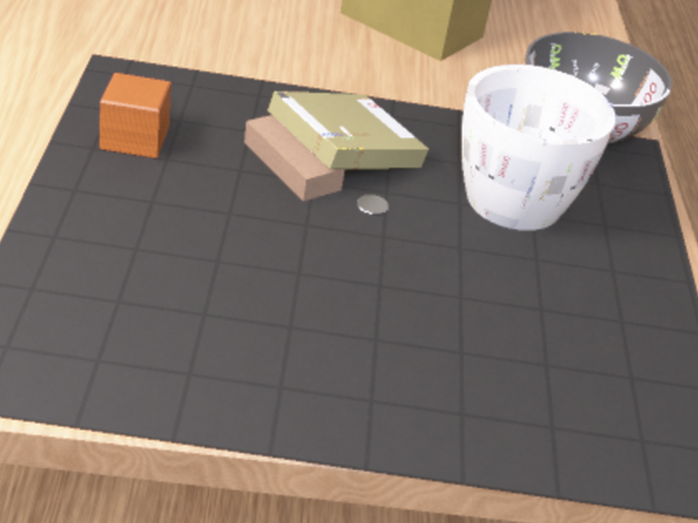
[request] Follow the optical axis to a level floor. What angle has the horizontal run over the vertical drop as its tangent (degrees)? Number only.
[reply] 52
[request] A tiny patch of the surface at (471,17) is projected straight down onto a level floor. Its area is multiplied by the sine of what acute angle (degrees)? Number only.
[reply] 0
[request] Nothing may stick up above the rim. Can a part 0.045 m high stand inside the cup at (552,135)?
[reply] Yes.
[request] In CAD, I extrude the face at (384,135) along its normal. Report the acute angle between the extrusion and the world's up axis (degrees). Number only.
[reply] 15
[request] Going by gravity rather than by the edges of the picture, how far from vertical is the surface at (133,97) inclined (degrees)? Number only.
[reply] 89
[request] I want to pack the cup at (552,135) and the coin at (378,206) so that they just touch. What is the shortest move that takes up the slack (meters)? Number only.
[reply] 0.054
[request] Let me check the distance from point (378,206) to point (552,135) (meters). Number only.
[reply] 0.134
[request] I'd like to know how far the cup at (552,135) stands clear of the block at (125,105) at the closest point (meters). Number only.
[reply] 0.196
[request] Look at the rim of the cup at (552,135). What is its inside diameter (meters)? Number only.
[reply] 0.086
